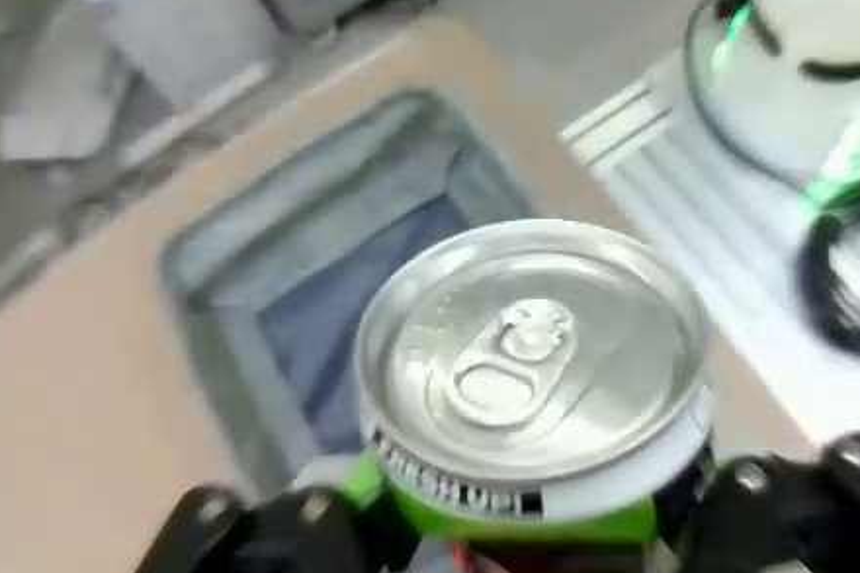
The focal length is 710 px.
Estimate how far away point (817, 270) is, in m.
0.537
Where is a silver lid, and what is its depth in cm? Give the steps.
Position in the image: (530, 349)
Edge pixels: (356, 352), (702, 352)
Apparent span = 702 − 356 = 346 px
Actual span ≈ 5.6 cm
Depth = focal length × actual span ÷ apparent span = 710 × 5.6 ÷ 346 = 11.5 cm
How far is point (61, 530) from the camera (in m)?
0.420
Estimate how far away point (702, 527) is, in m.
0.091
